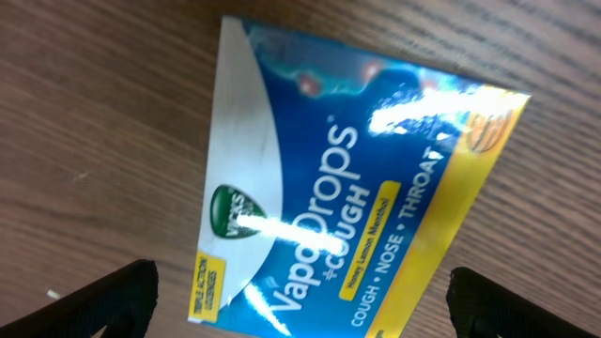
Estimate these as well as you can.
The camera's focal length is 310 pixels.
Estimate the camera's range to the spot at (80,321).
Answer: about 6.4 centimetres
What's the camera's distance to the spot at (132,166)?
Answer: about 12.6 centimetres
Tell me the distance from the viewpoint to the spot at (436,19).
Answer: about 9.4 centimetres
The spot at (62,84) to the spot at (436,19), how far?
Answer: about 13.6 centimetres
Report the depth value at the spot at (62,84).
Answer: about 11.6 centimetres
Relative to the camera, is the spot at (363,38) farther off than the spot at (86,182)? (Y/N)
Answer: N
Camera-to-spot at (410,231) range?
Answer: about 9.3 centimetres
